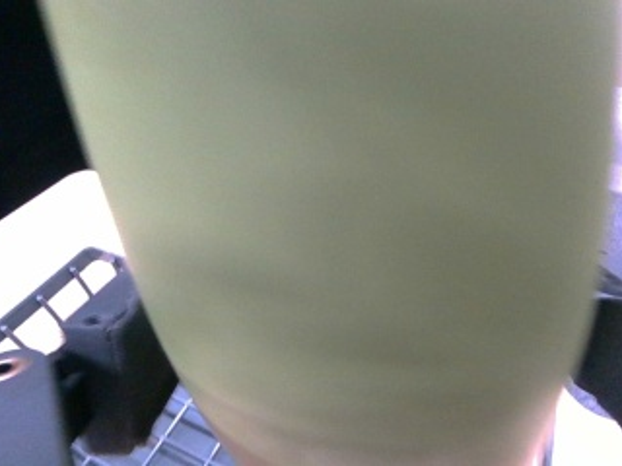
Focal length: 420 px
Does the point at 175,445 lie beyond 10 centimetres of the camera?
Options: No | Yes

Yes

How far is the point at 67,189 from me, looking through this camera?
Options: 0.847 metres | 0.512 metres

0.512 metres

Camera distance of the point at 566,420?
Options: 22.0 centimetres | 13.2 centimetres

22.0 centimetres

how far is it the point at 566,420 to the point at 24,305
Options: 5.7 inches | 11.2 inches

11.2 inches

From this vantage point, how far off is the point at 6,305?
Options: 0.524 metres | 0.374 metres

0.374 metres

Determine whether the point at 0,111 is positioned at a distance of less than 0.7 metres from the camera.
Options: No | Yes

No

